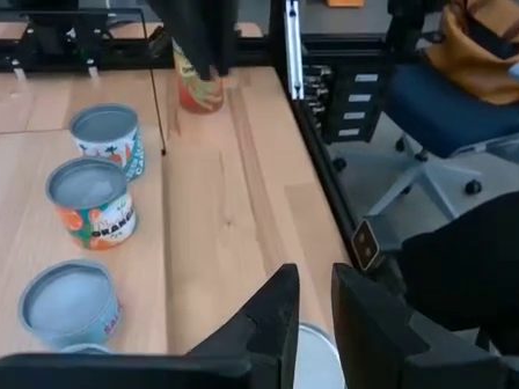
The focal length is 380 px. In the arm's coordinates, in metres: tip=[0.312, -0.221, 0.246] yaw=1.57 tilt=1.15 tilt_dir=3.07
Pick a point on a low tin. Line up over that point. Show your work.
Low tin: pixel (319, 387)
Going straight down, the gripper lands: below the image
Offset right in the image ≈ 0.036 m
Offset up in the image ≈ 0.026 m
Image right, in the arm's axes = (cos(yaw), sin(yaw)) = (cos(1.57), sin(1.57)) = (0.001, 1.000)
Image up, in the arm's axes = (-sin(yaw), cos(yaw)) = (-1.000, 0.001)
Move = offset right · image right + offset up · image up = 0.036 · (0.001, 1.000) + 0.026 · (-1.000, 0.001) = (-0.026, 0.036) m
New position = tip + move = (0.312, -0.221) + (-0.026, 0.036) = (0.286, -0.185) m
Length of the move = √((-0.026)² + 0.036²) = 0.044 m
Lined up before moving (within 0.02 m)? 0.044 ≥ 0.02, so no
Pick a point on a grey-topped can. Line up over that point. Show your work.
Grey-topped can: pixel (70, 305)
Going straight down, the gripper lands: below the image
Offset right in the image ≈ -0.143 m
Offset up in the image ≈ 0.085 m
Image right, in the arm's axes = (cos(yaw), sin(yaw)) = (cos(1.57), sin(1.57)) = (0.001, 1.000)
Image up, in the arm's axes = (-sin(yaw), cos(yaw)) = (-1.000, 0.001)
Move = offset right · image right + offset up · image up = -0.143 · (0.001, 1.000) + 0.085 · (-1.000, 0.001) = (-0.085, -0.143) m
New position = tip + move = (0.312, -0.221) + (-0.085, -0.143) = (0.227, -0.364) m
Length of the move = √((-0.085)² + (-0.143)²) = 0.166 m
Lined up before moving (within 0.02 m)? 0.166 ≥ 0.02, so no
